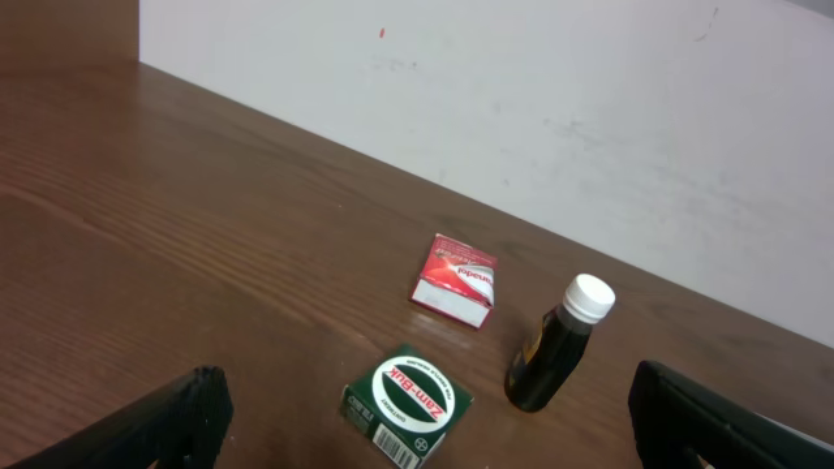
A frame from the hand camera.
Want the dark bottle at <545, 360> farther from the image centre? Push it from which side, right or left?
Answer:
left
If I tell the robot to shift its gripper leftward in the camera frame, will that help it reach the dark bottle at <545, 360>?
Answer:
no
